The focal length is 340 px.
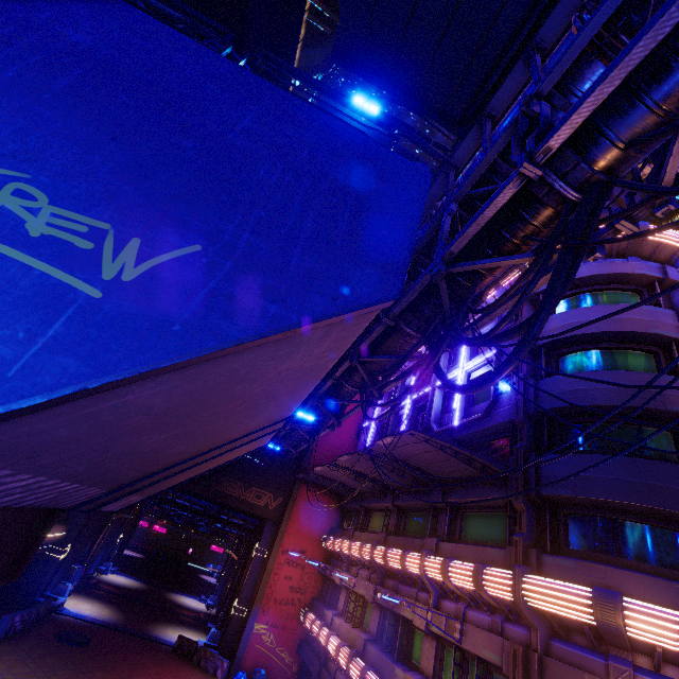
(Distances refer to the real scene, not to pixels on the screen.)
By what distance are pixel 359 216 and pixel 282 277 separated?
4.85ft

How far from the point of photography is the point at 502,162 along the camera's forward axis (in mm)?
7895

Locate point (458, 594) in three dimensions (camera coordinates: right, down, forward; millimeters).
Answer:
(4493, 9606, 12781)

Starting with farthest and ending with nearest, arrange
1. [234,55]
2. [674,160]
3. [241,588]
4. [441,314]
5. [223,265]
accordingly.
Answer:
[241,588]
[234,55]
[441,314]
[674,160]
[223,265]

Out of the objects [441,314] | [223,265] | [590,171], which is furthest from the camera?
[441,314]

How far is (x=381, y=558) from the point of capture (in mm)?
17484

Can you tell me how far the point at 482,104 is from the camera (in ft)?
28.9

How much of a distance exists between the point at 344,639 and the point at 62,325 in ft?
75.1

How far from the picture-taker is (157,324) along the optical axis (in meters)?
2.90

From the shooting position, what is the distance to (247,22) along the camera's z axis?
164ft

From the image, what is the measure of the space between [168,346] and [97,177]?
1.95m

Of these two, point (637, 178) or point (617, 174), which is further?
point (637, 178)

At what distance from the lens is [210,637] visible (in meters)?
26.0

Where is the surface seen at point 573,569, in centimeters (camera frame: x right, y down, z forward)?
(644, 633, 935)

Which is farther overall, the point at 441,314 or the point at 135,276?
the point at 441,314

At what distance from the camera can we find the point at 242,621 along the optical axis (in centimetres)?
2473

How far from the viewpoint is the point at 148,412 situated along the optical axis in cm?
376

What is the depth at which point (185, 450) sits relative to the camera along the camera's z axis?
6633 millimetres

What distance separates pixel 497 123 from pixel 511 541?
13.3 m

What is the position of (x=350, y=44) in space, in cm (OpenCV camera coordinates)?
(29, -769, 884)

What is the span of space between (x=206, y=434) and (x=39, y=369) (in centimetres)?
402

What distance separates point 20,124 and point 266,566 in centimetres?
2855

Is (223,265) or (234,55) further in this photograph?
(234,55)
